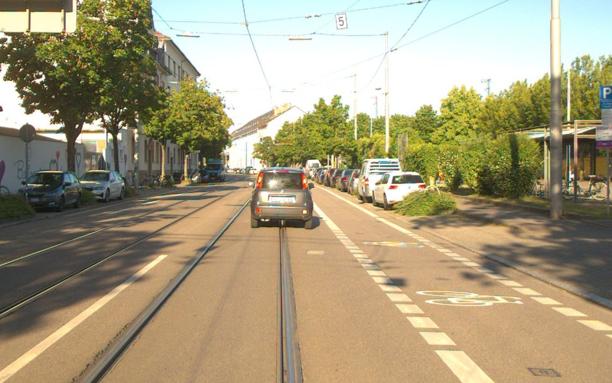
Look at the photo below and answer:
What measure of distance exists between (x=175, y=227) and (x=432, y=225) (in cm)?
731

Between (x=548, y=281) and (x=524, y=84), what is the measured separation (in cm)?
6766

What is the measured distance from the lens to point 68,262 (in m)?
11.6

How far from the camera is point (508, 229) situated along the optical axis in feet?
59.5

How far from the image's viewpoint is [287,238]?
613 inches

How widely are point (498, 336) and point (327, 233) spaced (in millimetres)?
10436

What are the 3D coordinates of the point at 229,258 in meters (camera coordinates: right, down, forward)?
(-1.29, 1.08, 12.14)

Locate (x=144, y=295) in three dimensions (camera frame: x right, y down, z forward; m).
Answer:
(-1.94, 1.20, 8.60)

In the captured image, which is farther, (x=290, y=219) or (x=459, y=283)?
(x=290, y=219)

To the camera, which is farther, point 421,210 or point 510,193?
point 510,193

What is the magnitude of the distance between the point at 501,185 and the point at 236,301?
20927 millimetres

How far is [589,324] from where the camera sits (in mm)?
7505

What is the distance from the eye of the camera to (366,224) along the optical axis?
2048cm

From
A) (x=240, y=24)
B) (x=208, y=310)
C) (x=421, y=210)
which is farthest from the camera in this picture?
(x=421, y=210)

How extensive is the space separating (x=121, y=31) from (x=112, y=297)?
2503 centimetres

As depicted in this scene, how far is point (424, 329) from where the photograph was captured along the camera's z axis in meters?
7.07

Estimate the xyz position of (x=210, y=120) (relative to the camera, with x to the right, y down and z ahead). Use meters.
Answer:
(-9.88, -7.01, 73.39)

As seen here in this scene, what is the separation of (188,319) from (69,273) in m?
3.96

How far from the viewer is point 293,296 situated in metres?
8.53

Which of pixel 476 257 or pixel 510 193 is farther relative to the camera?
pixel 510 193

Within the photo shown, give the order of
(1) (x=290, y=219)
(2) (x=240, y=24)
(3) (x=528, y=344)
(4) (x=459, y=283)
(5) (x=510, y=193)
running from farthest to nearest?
(5) (x=510, y=193)
(2) (x=240, y=24)
(1) (x=290, y=219)
(4) (x=459, y=283)
(3) (x=528, y=344)

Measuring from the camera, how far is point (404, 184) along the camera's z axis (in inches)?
1106

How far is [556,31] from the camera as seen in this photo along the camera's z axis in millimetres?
19847
